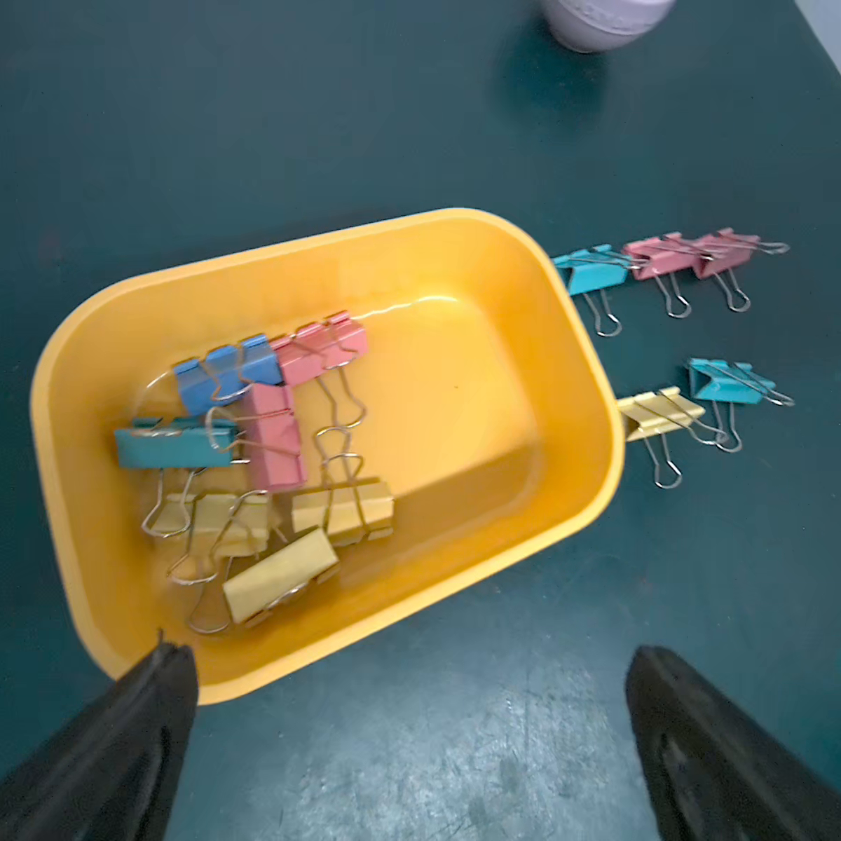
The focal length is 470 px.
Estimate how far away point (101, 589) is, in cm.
17.3
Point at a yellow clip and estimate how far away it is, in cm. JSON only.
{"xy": [304, 562], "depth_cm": 21.8}
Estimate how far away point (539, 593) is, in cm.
26.4
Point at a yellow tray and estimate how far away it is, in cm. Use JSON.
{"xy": [491, 439], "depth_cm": 27.9}
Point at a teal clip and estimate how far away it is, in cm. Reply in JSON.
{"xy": [160, 445], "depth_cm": 22.2}
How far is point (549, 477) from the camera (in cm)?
27.0
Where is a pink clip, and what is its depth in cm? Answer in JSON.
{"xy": [328, 343], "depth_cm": 25.7}
